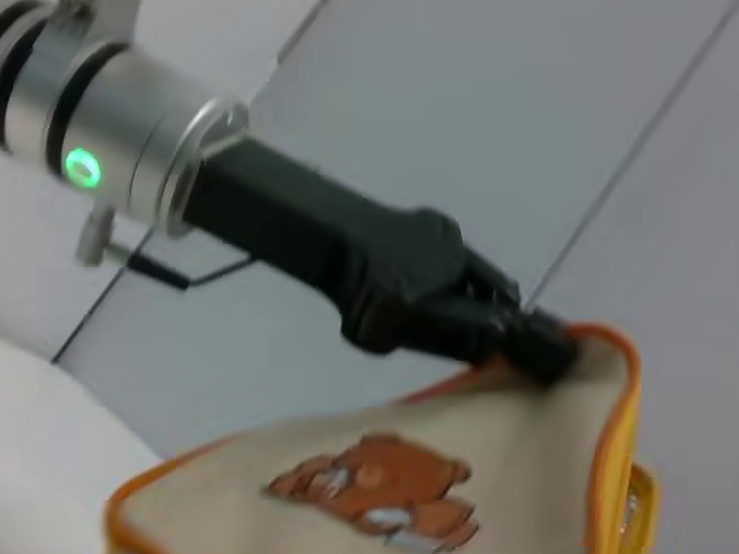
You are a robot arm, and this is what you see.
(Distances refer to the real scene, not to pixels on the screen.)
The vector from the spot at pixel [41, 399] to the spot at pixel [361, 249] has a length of 54.1 cm.
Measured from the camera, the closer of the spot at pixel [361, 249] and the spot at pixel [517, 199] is the spot at pixel [361, 249].
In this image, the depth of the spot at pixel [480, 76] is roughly 83.7 cm.
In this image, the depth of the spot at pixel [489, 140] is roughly 80.2 cm.
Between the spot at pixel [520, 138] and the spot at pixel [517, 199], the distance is 6.2 cm.
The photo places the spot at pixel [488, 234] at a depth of 76.1 cm.
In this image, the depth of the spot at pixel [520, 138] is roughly 79.0 cm.
